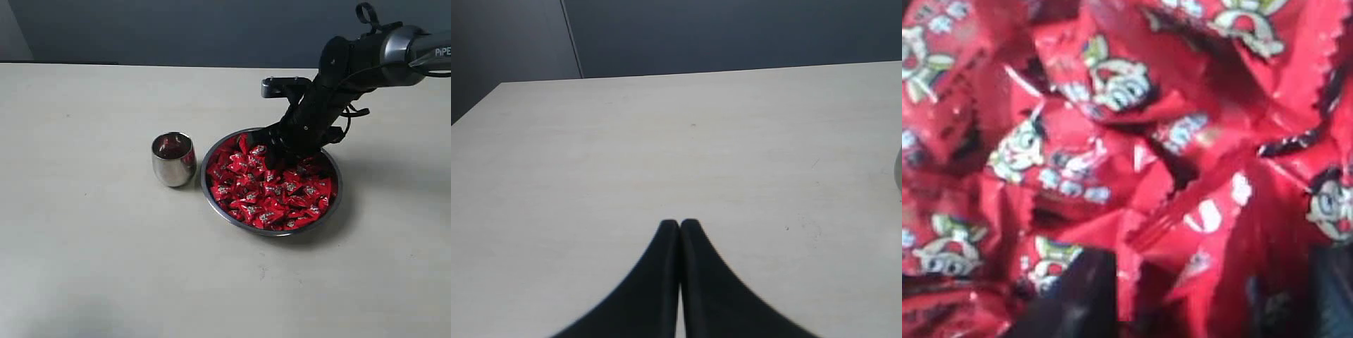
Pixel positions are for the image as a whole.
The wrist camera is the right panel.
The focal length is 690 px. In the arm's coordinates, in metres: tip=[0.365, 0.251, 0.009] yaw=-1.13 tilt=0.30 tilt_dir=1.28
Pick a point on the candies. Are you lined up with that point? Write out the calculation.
Candies: at (1192, 86)
Going straight down, the gripper lands at: (1212, 296)
Error right in the image ≈ -0.005 m
Error up in the image ≈ 0.037 m
Image right, in the arm's axes = (cos(yaw), sin(yaw)) = (cos(-1.13), sin(-1.13)) = (0.427, -0.904)
Image up, in the arm's axes = (-sin(yaw), cos(yaw)) = (0.904, 0.427)
Move = error right × image right + error up × image up = -0.005 × (0.427, -0.904) + 0.037 × (0.904, 0.427) = (0.031, 0.020) m
Goal = tip + move = (0.365, 0.251) + (0.031, 0.020) = (0.396, 0.271) m
Length of the move = √(0.031² + 0.020²) = 0.037 m
Lined up (within 0.02 m)? 0.037 ≥ 0.02, so no
